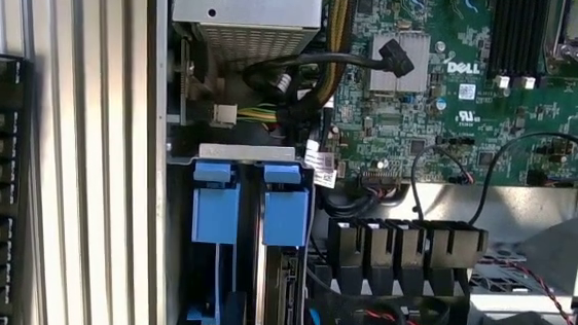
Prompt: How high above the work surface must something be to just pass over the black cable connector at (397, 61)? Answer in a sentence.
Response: It reaches 8.8 cm.

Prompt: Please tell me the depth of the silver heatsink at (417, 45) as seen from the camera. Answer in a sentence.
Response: It's about 30.5 cm away.

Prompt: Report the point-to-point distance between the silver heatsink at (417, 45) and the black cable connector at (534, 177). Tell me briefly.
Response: Estimated: 14.9 cm.

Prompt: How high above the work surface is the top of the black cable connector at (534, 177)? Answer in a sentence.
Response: Its top is 2.8 cm up.

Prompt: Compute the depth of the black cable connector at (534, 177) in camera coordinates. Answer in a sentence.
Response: I'd estimate 33.2 cm.

